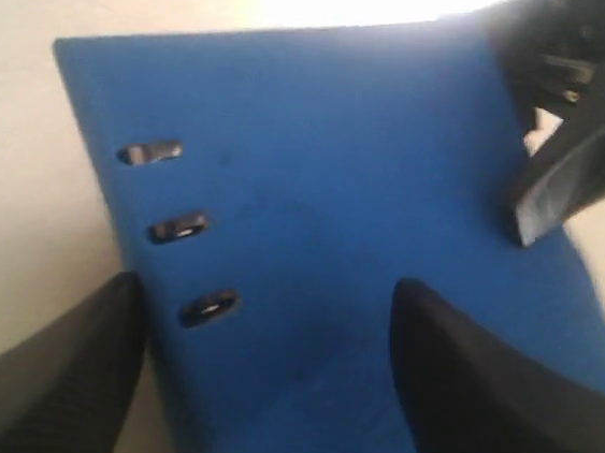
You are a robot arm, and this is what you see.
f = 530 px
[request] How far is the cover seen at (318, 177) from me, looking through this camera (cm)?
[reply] 14.9cm
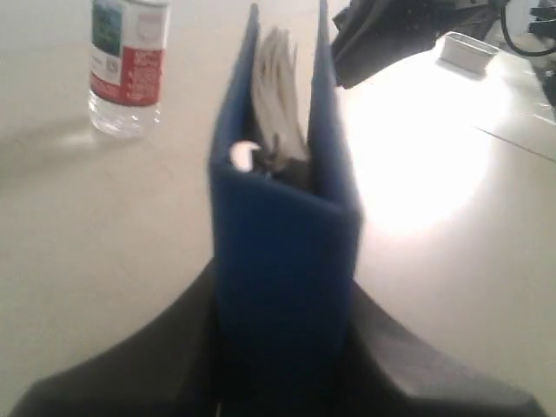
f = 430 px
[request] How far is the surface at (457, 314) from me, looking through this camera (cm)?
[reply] 31.0cm
